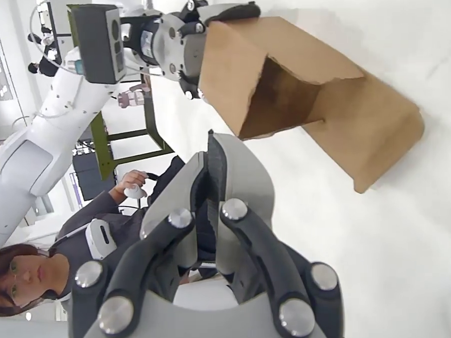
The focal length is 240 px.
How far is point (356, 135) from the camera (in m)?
0.19
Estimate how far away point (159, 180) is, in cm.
97.6
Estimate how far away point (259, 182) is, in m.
0.10
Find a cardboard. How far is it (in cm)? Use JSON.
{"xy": [374, 124], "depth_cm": 17.8}
